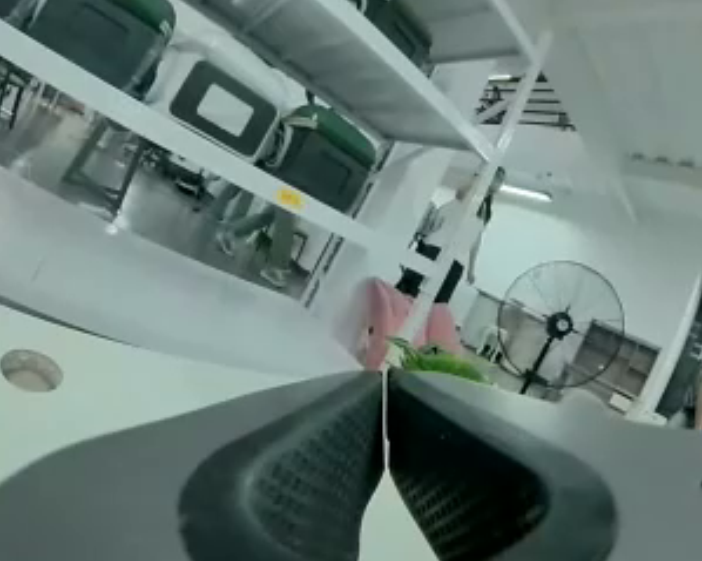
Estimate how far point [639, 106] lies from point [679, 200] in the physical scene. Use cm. 174 centimetres
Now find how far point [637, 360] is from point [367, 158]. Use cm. 425 centimetres
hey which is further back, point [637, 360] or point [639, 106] point [637, 360]
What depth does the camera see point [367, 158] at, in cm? 100 centimetres
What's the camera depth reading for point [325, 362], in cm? 117 centimetres
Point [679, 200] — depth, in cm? 307 centimetres
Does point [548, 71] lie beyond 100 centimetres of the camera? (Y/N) Y
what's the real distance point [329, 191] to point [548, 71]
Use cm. 209 centimetres
